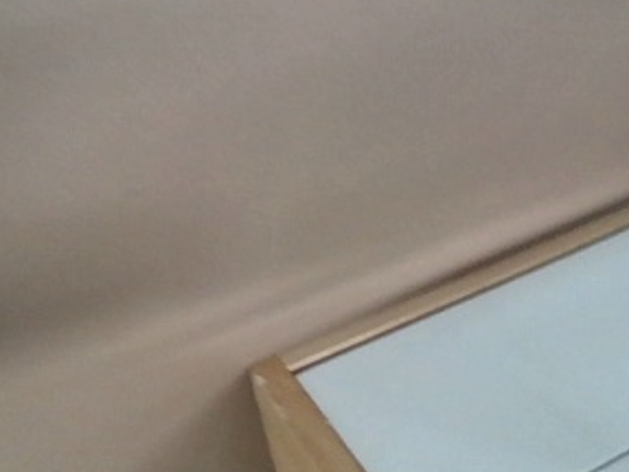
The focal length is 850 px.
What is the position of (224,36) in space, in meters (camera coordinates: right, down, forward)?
(-0.029, -0.065, 0.275)

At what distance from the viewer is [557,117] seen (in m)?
0.349

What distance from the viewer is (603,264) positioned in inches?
14.10

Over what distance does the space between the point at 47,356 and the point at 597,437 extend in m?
0.184

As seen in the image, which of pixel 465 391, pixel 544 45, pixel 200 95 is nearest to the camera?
pixel 200 95

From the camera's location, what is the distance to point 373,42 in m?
0.299

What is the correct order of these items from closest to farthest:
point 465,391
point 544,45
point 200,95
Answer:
point 200,95 → point 465,391 → point 544,45

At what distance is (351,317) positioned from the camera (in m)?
0.345

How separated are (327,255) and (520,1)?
12.3cm

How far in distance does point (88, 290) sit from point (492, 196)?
16.5cm

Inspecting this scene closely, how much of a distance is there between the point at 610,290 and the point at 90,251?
7.98 inches

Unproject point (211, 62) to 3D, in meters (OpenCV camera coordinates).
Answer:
(-0.034, -0.057, 0.277)

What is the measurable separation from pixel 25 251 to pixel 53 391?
0.055 meters

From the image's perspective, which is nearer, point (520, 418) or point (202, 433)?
point (520, 418)

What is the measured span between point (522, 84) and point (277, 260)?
12.0cm

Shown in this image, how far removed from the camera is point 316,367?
1.084 feet

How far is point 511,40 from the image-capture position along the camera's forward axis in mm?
324

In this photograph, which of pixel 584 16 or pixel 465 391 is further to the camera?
pixel 584 16

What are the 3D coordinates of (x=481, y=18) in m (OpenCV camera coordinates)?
(0.063, -0.082, 0.315)

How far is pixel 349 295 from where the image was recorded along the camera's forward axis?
33.9 centimetres

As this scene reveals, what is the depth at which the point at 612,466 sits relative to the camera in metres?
0.261

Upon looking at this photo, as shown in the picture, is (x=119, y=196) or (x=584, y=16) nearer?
(x=119, y=196)

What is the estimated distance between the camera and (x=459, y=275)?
14.19 inches
